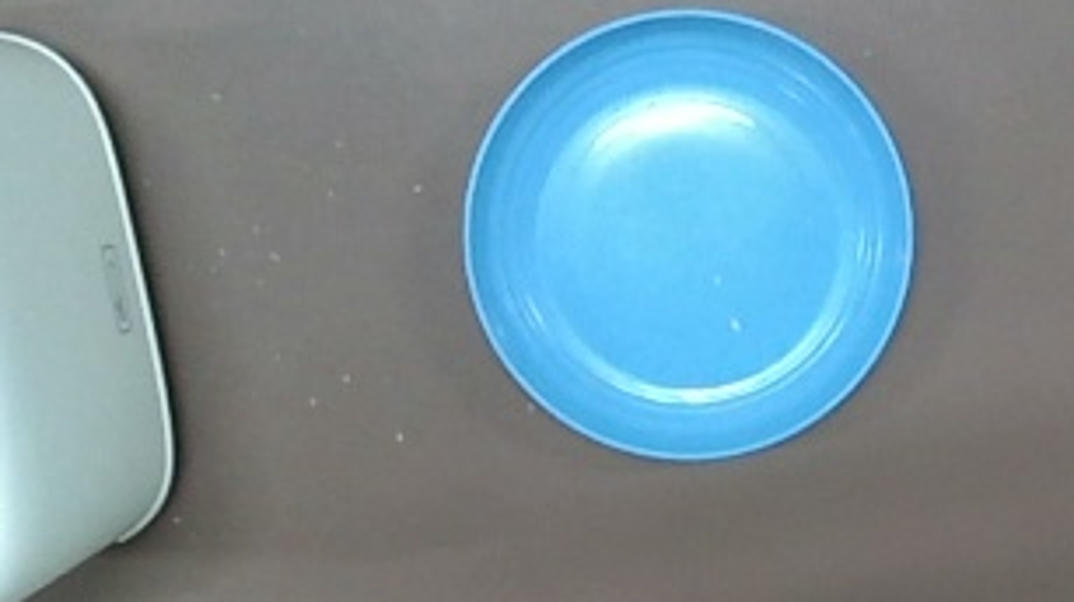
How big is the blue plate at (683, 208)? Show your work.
Real size ~ 19.8 cm
Edge pixels: (689, 12), (689, 456)
Size in pixels = 456 - 12 = 444 px
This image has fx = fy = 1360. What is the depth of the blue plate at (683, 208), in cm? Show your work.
Depth = focal length * real size / size in pixels = 1360 * 19.8 / 444 = 60.6 cm
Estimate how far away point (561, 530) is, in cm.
64.5
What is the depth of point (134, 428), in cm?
57.7
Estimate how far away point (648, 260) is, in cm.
61.9
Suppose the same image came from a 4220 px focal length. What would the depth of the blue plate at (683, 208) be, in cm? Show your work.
Depth = focal length * real size / size in pixels = 4220 * 19.8 / 444 = 188.2 cm
